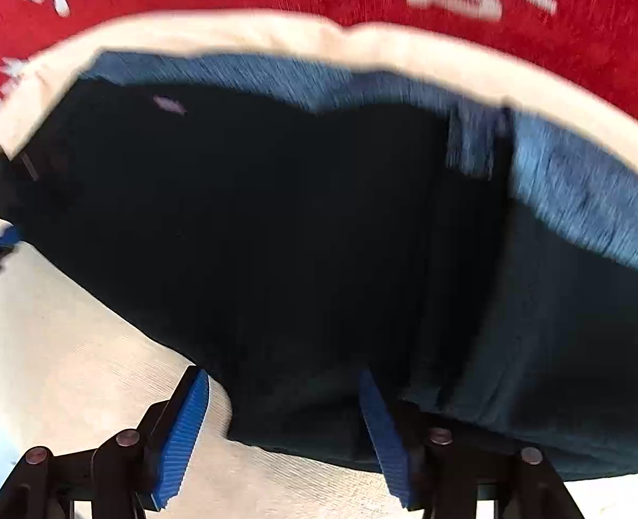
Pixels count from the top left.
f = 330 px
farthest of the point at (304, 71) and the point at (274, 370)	point at (304, 71)
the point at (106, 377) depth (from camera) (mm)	169
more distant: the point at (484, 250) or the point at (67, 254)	point at (67, 254)
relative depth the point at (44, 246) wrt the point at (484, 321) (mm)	56
